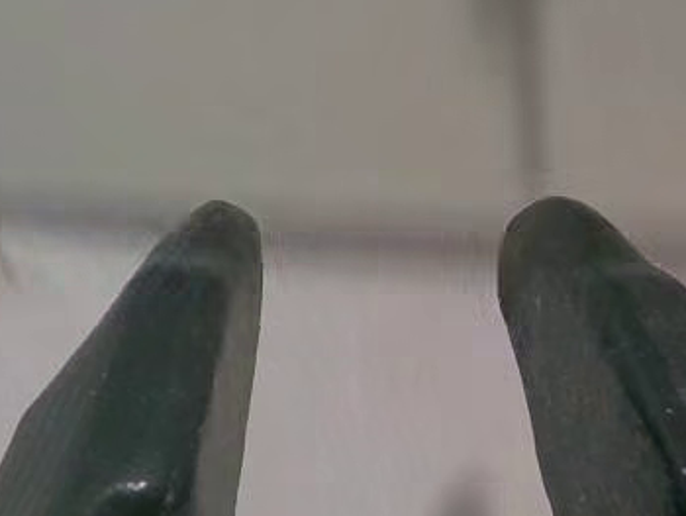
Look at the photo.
farther-by the spot at (402,432) vs the spot at (485,38): 4 centimetres.
the spot at (165,99) camera depth: 14 centimetres.
the spot at (485,38) to the spot at (553,8) dist: 1 centimetre.
